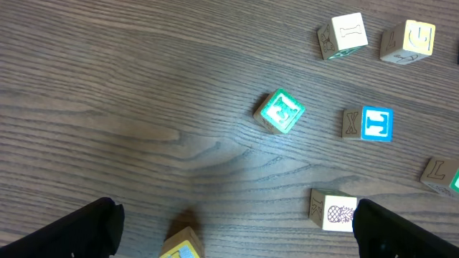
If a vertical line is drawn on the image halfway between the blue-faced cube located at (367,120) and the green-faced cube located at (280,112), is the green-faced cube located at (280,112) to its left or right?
left

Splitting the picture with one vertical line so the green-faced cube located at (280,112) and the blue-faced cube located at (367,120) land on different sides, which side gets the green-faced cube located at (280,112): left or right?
left

